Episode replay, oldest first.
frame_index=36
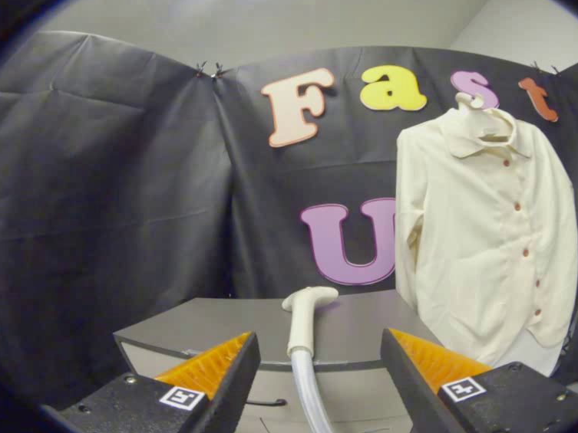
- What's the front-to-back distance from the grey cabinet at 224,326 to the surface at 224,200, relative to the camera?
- about 0.40 m
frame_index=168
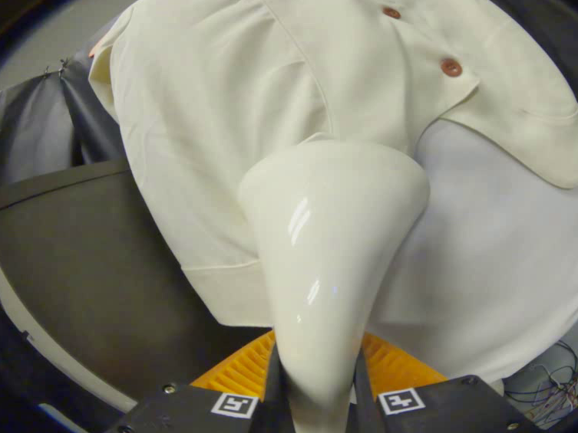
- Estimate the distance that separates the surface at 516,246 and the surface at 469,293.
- about 0.05 m
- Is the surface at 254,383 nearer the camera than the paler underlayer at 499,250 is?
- yes
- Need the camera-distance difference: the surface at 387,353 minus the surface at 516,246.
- about -0.02 m
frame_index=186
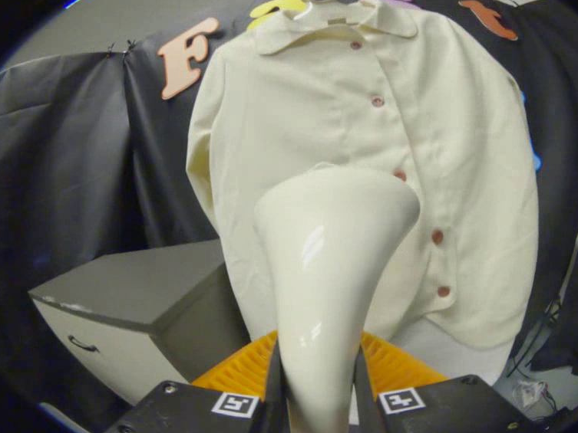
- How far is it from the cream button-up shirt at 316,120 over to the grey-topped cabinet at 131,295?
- about 0.32 m
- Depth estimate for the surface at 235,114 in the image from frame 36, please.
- about 0.85 m
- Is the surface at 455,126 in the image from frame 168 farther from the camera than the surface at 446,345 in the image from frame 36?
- no
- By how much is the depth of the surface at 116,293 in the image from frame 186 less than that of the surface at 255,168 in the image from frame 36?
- 0.56 m
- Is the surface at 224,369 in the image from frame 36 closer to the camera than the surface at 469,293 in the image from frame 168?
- yes
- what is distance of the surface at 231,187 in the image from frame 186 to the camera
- about 0.28 m
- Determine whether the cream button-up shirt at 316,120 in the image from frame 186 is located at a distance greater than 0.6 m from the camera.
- no
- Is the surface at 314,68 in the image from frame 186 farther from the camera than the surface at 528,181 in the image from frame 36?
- no
